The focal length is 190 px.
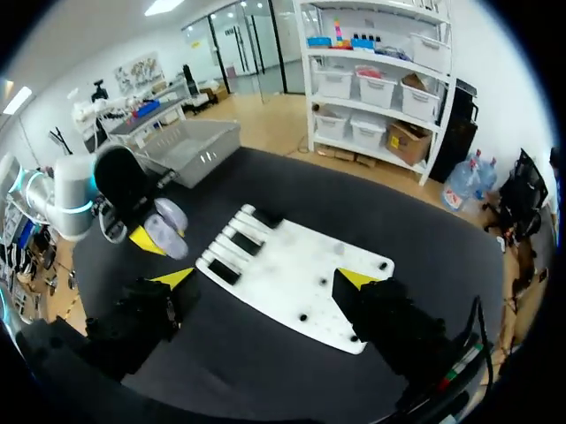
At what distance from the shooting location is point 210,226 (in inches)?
14.12

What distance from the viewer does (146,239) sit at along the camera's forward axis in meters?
0.160

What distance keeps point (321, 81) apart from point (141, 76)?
12.191ft

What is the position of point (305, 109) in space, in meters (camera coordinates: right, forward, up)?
(0.495, 2.488, 1.441)

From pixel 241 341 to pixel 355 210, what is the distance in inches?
11.76

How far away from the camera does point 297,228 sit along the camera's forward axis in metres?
0.321

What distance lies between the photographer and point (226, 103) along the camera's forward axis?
3182mm

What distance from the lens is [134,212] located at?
0.199 m

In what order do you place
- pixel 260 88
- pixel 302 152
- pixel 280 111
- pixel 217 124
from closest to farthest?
pixel 217 124 < pixel 302 152 < pixel 280 111 < pixel 260 88

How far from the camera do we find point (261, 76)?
3005mm

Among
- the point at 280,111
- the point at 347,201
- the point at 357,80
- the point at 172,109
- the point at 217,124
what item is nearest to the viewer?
the point at 347,201

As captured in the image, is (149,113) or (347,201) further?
(149,113)

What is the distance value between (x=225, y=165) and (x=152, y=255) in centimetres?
29.9

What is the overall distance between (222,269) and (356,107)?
1.458 metres

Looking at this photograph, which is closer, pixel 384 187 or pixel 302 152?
pixel 384 187

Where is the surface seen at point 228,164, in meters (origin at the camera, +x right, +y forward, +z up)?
(-0.119, 0.494, 0.112)

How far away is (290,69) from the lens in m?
2.774

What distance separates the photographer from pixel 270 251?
299 mm

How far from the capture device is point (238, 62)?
304.3 centimetres

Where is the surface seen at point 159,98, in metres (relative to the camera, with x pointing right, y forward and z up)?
(-2.267, 2.807, 2.171)

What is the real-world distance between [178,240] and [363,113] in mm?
1762

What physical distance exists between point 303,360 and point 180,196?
0.438 m

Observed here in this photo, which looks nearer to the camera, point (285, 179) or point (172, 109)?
point (285, 179)
